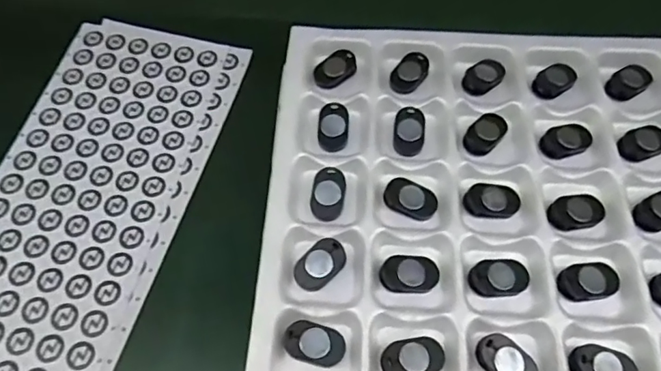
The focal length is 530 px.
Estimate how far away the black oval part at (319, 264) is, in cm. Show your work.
Opposite edges: (298, 285), (341, 244)
Actual span ≈ 3.0 cm
Apparent span = √((341 − 298)² + (285 − 244)²) = 59 px
Depth = focal length × actual span / apparent span = 530 × 3.0 / 59 = 26.9 cm
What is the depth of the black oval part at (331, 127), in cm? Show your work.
Opposite edges: (334, 103), (331, 152)
Actual span ≈ 2.9 cm
Apparent span = √((334 − 331)² + (152 − 103)²) = 49 px
Depth = focal length × actual span / apparent span = 530 × 2.9 / 49 = 31.4 cm
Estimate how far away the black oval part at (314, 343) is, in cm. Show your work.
Opposite edges: (284, 333), (345, 353)
Actual span ≈ 3.0 cm
Apparent span = √((345 − 284)² + (353 − 333)²) = 64 px
Depth = focal length × actual span / apparent span = 530 × 3.0 / 64 = 24.8 cm
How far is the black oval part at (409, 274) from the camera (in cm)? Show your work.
Opposite edges: (379, 273), (439, 274)
Actual span ≈ 3.0 cm
Apparent span = √((439 − 379)² + (274 − 273)²) = 60 px
Depth = focal length × actual span / apparent span = 530 × 3.0 / 60 = 26.5 cm
